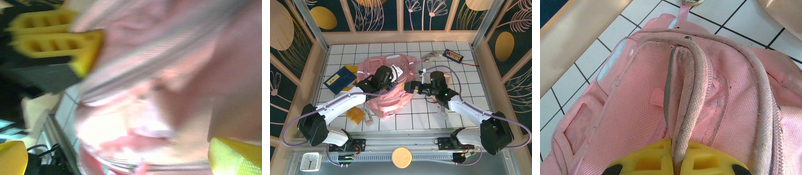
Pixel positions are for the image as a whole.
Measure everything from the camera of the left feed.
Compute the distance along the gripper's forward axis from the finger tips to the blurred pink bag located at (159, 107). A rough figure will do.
Looks like 2 cm.
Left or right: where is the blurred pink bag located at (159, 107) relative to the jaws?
Going by the photo, right.
